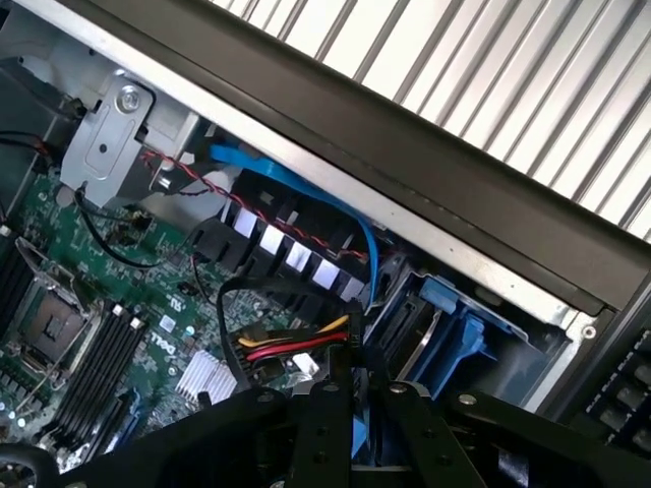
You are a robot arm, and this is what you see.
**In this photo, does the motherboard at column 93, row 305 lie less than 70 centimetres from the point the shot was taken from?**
Yes.

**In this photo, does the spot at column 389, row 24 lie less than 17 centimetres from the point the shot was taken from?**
No.

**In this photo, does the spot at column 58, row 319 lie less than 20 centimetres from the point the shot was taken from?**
No.

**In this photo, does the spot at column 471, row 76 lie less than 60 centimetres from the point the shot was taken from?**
Yes.

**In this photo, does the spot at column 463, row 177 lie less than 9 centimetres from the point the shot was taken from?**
No.

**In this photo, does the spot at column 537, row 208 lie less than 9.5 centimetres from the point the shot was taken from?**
No.

